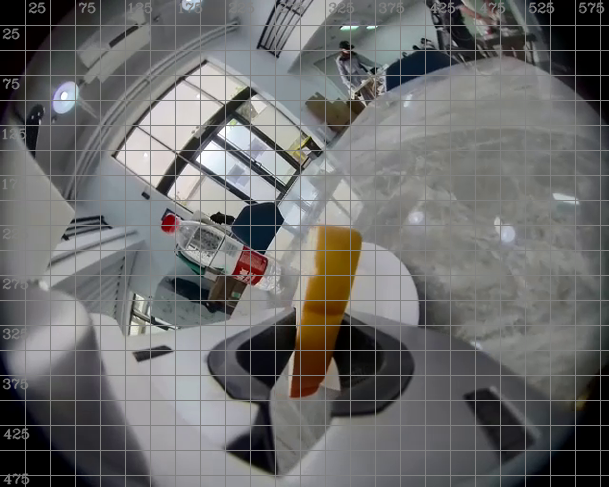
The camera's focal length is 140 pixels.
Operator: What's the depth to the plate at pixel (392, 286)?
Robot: 0.110 metres
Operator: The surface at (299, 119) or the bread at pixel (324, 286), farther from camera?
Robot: the surface at (299, 119)
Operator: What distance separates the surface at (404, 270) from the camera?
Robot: 0.107 metres
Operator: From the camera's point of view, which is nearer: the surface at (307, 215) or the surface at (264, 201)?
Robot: the surface at (307, 215)
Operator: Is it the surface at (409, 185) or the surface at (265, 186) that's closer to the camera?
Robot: the surface at (409, 185)
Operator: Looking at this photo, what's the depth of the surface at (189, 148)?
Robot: 2.416 metres
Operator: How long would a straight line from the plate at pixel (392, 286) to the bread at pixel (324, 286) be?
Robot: 0.077 metres
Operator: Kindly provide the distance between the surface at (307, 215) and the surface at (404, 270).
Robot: 0.244 metres
